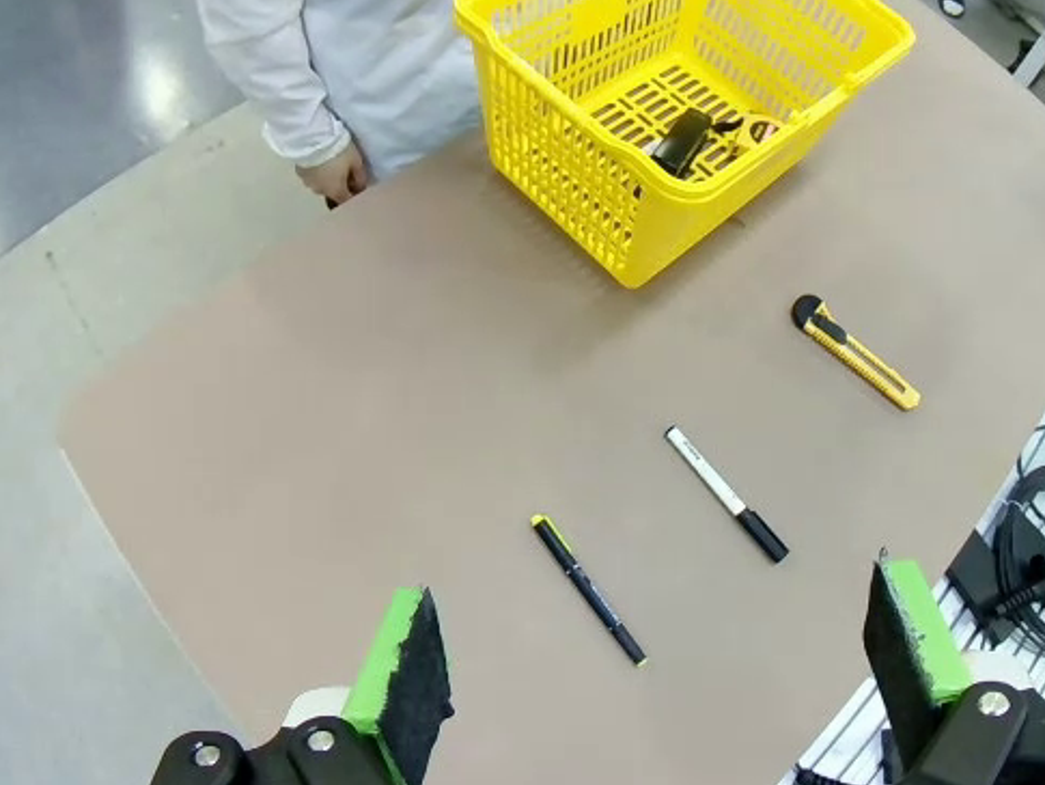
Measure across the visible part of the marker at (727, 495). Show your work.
True size ≈ 13.7 cm
Edges: (668, 428), (782, 557)
Size in the image = √((782 − 668)² + (557 − 428)²) = 172 px
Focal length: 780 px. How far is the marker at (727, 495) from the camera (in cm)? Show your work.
Distance from the camera = focal length × true size ÷ size in the image = 780 × 13.7 ÷ 172 = 62.1 cm
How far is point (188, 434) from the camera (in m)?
0.549
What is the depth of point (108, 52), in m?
1.854
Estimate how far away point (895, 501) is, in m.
0.631
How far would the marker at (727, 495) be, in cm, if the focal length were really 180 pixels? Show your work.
Distance from the camera = focal length × true size ÷ size in the image = 180 × 13.7 ÷ 172 = 14.3 cm
